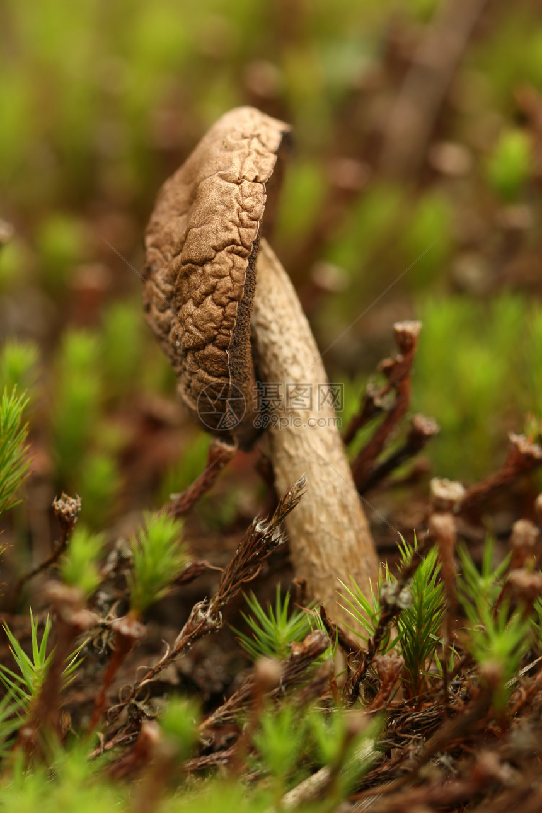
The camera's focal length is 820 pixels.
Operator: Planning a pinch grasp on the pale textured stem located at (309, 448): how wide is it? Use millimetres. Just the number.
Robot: 10
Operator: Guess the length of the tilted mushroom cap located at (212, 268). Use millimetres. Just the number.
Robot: 42
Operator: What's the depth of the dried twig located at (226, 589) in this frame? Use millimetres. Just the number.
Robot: 106
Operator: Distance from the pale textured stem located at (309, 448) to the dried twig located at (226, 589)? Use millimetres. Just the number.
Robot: 26
